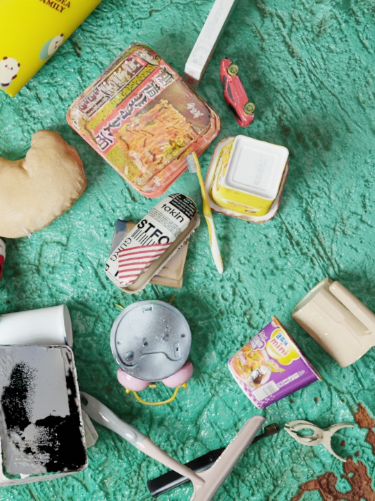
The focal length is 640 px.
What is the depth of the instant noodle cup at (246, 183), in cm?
90.9
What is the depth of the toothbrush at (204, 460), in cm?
94.0
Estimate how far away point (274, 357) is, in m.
0.86
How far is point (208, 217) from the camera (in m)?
0.92
